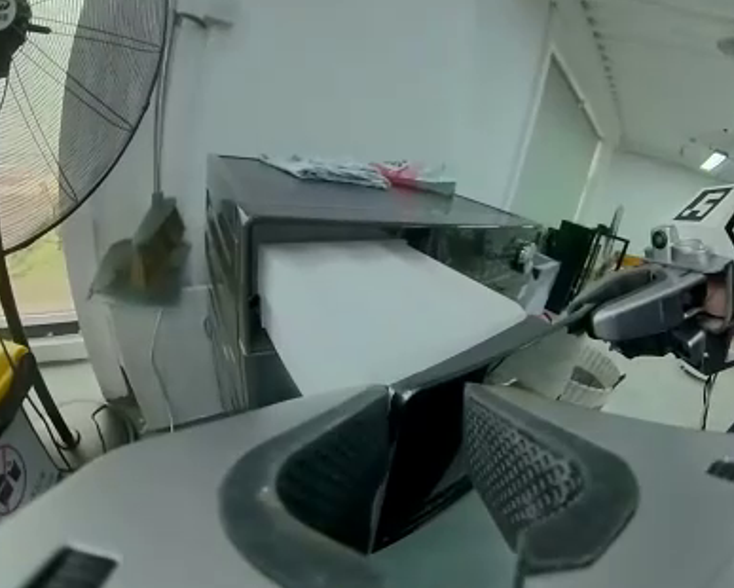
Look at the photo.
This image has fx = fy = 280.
Q: Taking depth into account, what's the distance between the spot at (649, 308) and the spot at (655, 133)?
A: about 637.1 centimeters
Q: I'm wondering how far the spot at (370, 84) is from the spot at (179, 143).
A: about 72.4 centimeters
Q: Estimate the camera's range to the spot at (649, 308).
A: about 15.1 centimeters
Q: I need to know: is the spot at (220, 74) nearer the camera than the spot at (311, 232) is? Reply YES or NO.
A: NO
Q: I need the actual distance from the spot at (327, 222) to the spot at (220, 74), not the on-screen one.
A: about 79.0 centimeters
Q: which one closer to camera, the spot at (327, 222) or the spot at (370, 84)?
A: the spot at (327, 222)
